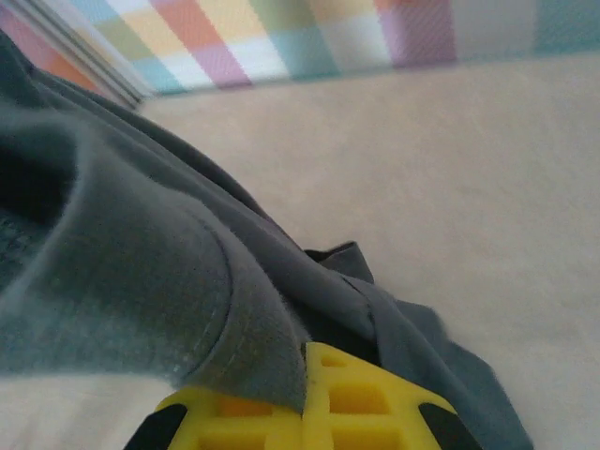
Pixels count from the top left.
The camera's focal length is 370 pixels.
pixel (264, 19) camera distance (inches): 21
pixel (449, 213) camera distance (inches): 15
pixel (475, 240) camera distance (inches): 14
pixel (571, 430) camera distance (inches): 11
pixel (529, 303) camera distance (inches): 13
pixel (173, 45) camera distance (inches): 25
